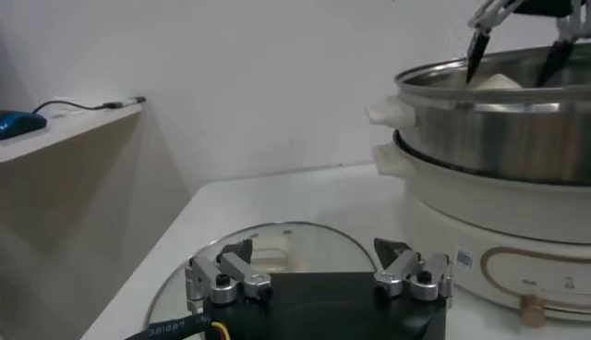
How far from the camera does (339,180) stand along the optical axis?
2.086ft

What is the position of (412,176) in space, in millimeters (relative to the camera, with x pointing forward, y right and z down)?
(338, 127, 4)

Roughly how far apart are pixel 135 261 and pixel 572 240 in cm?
93.6

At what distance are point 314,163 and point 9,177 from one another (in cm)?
77.9

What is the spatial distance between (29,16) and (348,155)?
733 millimetres

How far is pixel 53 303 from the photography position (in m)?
0.93

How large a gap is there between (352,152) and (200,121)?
1.150 feet

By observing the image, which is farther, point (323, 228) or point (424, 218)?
point (323, 228)

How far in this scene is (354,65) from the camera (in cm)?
61.9

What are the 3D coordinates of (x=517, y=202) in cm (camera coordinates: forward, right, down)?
(25.3, 18.5, 2.5)

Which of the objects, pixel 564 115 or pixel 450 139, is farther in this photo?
pixel 450 139

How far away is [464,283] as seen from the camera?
32.0 cm

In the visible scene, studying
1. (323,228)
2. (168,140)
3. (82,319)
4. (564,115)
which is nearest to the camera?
(564,115)

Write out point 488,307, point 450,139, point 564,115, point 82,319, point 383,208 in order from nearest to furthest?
point 564,115 < point 450,139 < point 488,307 < point 383,208 < point 82,319

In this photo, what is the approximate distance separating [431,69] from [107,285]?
101.2 centimetres

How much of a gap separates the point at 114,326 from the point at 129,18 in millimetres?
572

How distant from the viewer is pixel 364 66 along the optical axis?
0.62 meters

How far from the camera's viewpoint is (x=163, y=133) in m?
0.70

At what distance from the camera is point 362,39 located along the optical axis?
600 millimetres

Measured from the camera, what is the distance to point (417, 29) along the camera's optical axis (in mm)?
585

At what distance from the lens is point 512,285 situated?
282mm

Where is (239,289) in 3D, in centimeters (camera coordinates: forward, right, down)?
(16.5, -3.2, 6.3)

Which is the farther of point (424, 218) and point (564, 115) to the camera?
point (424, 218)
